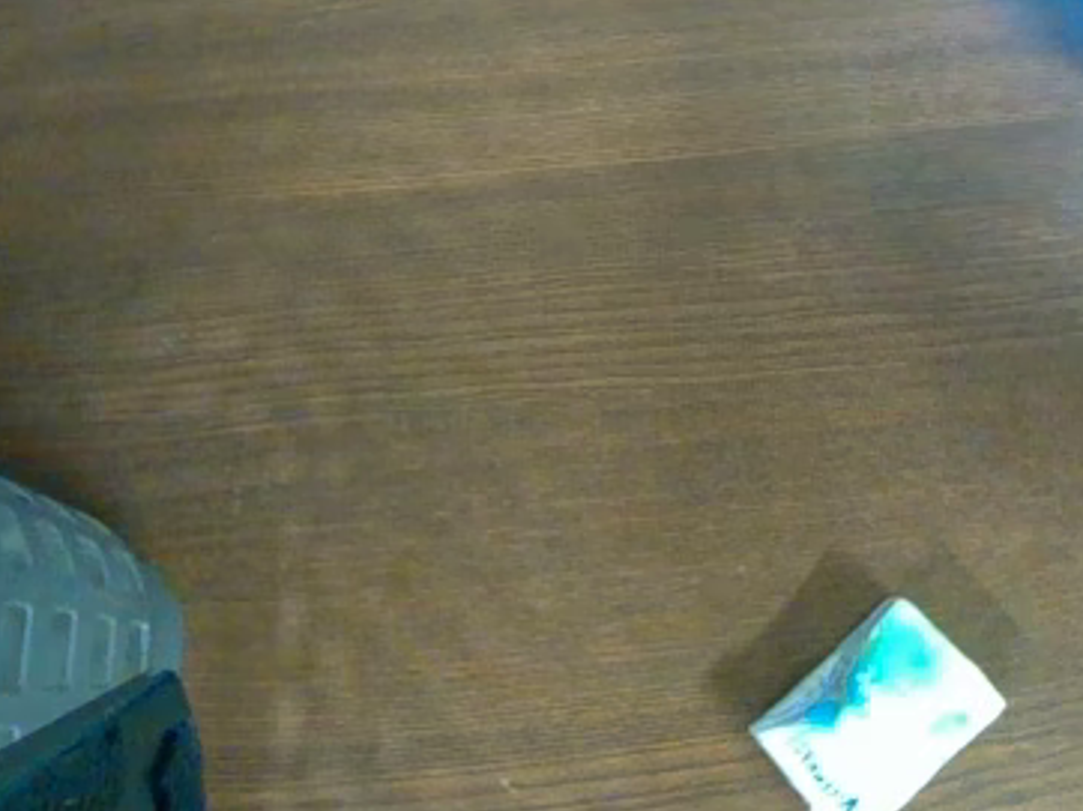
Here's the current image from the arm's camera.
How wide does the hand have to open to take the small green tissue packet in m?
0.052 meters.

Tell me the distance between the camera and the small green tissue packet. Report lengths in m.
0.334 meters.

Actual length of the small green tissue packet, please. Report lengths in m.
0.074 meters.

